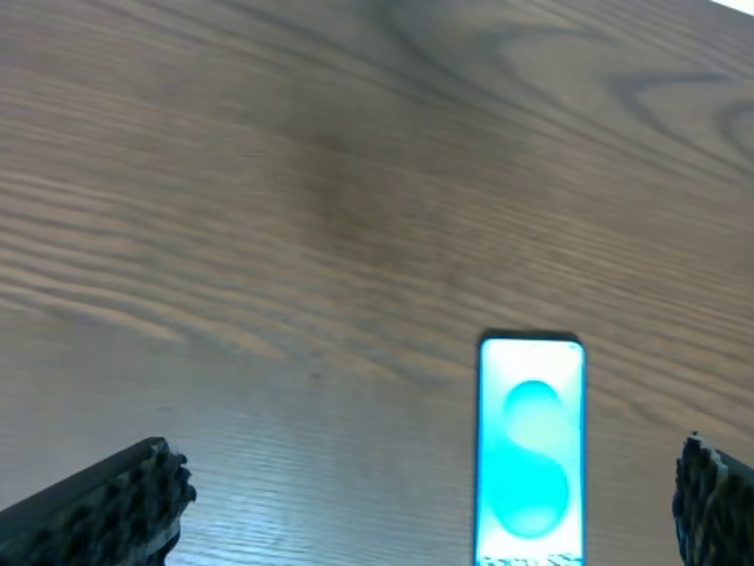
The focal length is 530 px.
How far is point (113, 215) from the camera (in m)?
0.32
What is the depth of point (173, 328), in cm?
31.5
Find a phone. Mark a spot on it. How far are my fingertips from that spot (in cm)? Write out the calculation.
Where the fingertips would meet: pixel (430, 476), depth ≈ 9.5 cm
Phone: pixel (530, 384), depth ≈ 35.1 cm
Ahead = object depth - fingertip depth = 35.1 - 9.5 = 25.6 cm
Right of the fingertips ≈ 6.4 cm
Down from the fingertips ≈ 2.9 cm
Straight-line distance = sqrt(ahead^2 + right^2 + down^2) = sqrt(25.6^2 + 6.4^2 + 2.9^2) = 26.5 cm
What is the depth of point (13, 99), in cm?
31.2
